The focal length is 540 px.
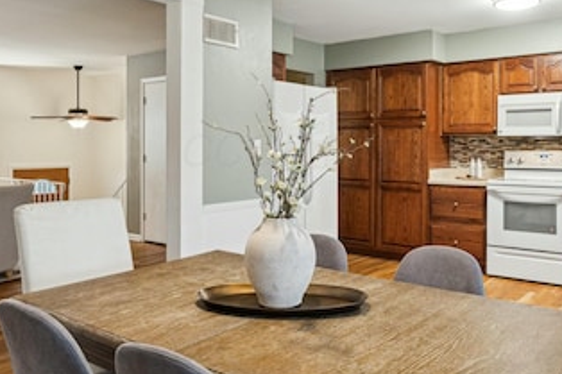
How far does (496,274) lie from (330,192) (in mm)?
1740

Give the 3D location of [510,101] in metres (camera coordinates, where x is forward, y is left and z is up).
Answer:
(5.13, -2.22, 0.83)

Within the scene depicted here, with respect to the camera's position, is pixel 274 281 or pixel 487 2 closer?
pixel 274 281

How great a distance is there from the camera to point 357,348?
1.36 m

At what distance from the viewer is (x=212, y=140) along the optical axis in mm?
3649

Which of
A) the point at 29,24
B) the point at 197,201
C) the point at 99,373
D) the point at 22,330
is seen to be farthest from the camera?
the point at 29,24

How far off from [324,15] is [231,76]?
4.96 feet

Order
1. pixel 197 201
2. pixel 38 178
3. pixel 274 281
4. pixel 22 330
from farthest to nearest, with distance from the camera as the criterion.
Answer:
1. pixel 38 178
2. pixel 197 201
3. pixel 274 281
4. pixel 22 330

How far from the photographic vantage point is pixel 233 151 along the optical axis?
3.80 metres

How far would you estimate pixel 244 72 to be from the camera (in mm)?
3832

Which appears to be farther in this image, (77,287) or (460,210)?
(460,210)

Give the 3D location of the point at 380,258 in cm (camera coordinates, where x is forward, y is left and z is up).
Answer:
(596, -109, -77)

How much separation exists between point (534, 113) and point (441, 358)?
14.3 ft

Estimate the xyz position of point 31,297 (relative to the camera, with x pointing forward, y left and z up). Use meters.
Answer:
(1.85, 0.82, -0.36)

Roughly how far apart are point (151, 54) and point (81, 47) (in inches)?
32.4

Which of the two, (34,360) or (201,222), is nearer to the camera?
(34,360)

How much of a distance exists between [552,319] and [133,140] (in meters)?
6.32

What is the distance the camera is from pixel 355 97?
602 cm

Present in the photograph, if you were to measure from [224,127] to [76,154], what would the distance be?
19.4 ft

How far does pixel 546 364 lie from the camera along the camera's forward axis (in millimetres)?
1239

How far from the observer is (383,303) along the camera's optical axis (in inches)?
67.6

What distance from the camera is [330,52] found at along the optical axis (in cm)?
618

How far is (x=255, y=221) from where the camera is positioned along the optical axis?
4019 millimetres
